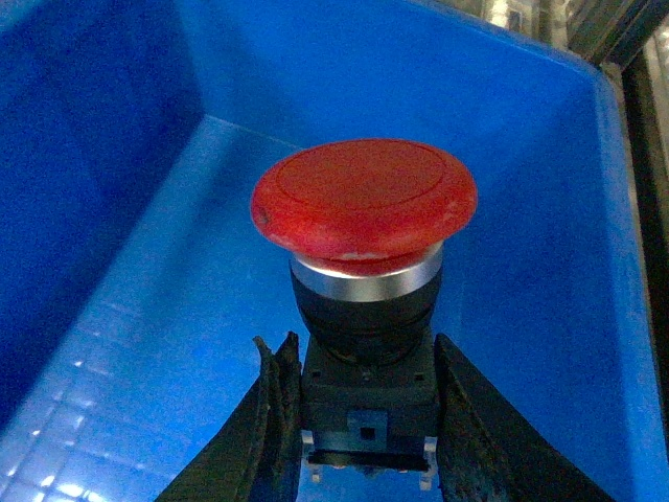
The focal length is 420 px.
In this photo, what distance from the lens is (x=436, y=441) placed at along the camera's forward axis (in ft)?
0.27

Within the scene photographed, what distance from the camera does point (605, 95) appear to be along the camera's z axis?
0.27 meters

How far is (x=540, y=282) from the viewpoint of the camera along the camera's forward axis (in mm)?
251

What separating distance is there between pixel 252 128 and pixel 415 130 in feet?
0.50

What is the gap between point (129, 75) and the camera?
0.954 ft

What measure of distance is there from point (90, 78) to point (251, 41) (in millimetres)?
117

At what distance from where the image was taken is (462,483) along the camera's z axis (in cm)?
7.2

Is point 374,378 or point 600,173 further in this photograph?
point 600,173

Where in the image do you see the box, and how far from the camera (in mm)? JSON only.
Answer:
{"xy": [543, 157], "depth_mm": 299}

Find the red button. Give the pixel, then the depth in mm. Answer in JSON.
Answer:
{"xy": [363, 200], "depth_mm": 69}

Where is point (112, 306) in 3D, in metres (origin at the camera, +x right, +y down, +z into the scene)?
(-0.159, 0.036, 0.295)

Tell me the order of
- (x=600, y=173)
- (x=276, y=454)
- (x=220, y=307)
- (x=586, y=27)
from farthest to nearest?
(x=586, y=27)
(x=220, y=307)
(x=600, y=173)
(x=276, y=454)

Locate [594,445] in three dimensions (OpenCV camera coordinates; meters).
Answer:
(0.107, 0.078, 0.169)

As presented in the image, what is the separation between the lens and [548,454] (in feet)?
0.22

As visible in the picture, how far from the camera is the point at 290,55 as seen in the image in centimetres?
31.4

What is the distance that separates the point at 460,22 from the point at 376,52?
0.06m

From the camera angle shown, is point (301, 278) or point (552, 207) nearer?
point (301, 278)

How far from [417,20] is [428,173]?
0.25 m

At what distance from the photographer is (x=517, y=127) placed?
1.015 ft
